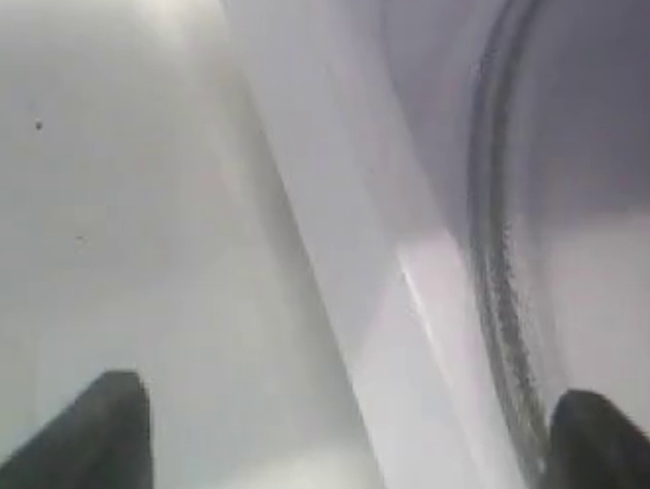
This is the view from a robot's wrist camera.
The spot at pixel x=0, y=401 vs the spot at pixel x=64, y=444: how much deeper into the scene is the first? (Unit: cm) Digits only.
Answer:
8.3
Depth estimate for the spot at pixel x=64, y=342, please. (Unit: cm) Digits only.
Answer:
18.9
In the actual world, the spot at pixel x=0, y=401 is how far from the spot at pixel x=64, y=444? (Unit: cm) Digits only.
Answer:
8.9
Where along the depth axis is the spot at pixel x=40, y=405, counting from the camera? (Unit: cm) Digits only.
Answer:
18.2
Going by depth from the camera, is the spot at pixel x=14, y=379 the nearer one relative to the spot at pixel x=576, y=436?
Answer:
no
